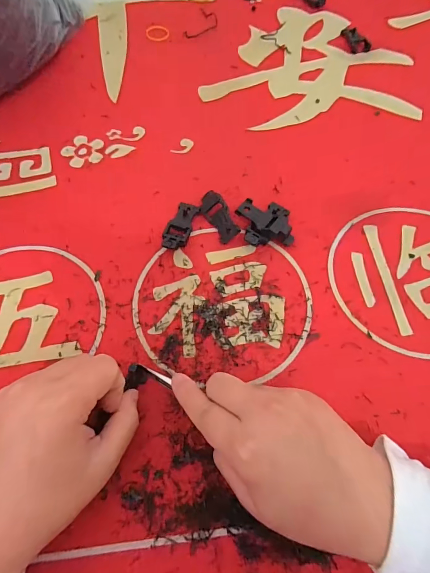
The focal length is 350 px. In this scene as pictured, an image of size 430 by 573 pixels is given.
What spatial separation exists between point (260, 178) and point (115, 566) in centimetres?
32.3

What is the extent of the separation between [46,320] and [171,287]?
0.338 feet

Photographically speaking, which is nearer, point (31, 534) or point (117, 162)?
point (31, 534)

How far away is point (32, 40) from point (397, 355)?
463 mm

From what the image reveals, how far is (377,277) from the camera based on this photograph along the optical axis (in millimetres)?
303

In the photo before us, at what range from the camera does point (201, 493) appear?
228mm

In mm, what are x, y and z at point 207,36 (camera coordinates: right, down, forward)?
(-9, -319, 450)

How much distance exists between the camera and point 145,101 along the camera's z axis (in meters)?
0.399

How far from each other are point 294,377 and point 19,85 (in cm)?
43.0

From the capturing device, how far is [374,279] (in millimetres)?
303

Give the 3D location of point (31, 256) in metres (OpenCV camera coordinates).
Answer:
(-0.161, -0.026, 0.307)

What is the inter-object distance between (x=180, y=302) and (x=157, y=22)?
0.405m

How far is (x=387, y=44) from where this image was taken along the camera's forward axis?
453 mm

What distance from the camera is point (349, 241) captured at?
1.045 feet

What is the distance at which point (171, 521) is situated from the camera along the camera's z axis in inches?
8.70

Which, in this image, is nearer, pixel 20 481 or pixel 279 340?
pixel 20 481

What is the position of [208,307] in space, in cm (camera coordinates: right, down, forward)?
(-0.6, 1.7, 28.7)

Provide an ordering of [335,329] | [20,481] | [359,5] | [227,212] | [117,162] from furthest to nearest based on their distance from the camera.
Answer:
[359,5]
[117,162]
[227,212]
[335,329]
[20,481]

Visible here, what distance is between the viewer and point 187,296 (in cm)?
29.1

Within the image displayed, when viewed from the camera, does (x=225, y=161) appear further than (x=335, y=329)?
Yes

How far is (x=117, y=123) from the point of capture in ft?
1.255

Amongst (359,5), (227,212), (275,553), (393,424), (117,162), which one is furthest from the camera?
(359,5)

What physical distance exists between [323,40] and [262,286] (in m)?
0.367
